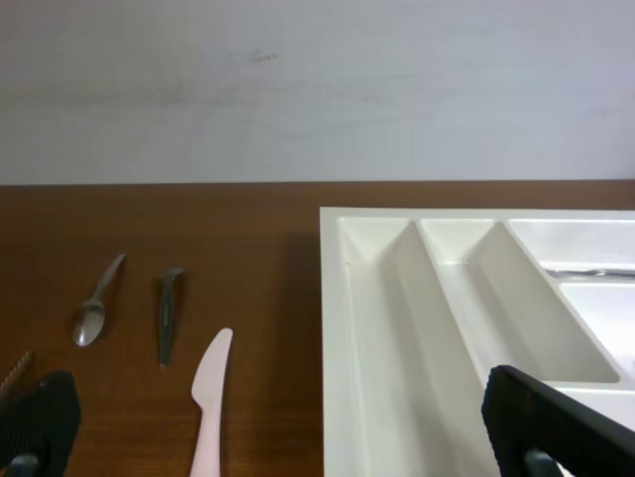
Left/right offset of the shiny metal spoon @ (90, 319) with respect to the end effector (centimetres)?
16.2 centimetres left.

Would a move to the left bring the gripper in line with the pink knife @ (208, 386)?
Yes.

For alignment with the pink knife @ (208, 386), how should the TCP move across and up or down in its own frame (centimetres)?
5.4 centimetres left and 15.6 centimetres down.

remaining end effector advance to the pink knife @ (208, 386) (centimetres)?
15.7 centimetres.

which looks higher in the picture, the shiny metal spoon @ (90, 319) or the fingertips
The shiny metal spoon @ (90, 319).

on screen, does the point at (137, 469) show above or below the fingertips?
Below.

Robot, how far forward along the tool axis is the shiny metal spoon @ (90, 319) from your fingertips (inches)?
8.7 inches.

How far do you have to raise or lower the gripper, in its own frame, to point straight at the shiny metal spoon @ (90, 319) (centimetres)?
14.6 centimetres down.

